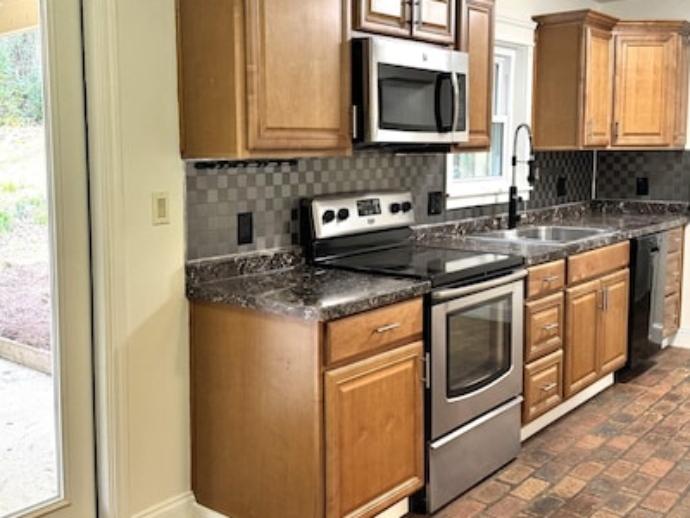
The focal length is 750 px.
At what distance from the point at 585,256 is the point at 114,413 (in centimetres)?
251

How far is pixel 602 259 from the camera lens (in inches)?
162

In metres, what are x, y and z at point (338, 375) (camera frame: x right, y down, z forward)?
(-0.02, 0.37, 2.42)

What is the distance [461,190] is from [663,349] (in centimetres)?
214

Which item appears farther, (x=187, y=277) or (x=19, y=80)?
(x=187, y=277)

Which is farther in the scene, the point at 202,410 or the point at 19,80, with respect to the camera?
the point at 202,410

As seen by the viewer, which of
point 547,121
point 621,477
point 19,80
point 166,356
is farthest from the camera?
point 547,121

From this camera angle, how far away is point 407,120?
118 inches

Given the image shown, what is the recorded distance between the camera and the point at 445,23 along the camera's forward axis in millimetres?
3236

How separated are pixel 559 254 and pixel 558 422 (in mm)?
881

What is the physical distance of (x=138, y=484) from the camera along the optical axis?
2.61 meters

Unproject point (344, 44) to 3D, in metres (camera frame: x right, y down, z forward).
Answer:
(0.00, -0.79, 2.73)

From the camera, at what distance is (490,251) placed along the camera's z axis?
11.5 ft

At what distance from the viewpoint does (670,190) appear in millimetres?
5383

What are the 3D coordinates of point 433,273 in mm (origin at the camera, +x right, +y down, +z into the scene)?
(329, 52, 2834)

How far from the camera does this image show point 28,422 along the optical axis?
2.38 metres

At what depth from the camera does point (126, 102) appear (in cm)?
241

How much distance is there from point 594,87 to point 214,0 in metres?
3.07

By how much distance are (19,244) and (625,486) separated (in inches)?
100.0

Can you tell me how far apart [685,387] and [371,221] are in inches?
92.4

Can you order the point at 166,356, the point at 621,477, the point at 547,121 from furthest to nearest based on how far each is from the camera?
the point at 547,121, the point at 621,477, the point at 166,356

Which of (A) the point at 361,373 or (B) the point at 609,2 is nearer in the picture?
(A) the point at 361,373

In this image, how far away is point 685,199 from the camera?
5313 mm
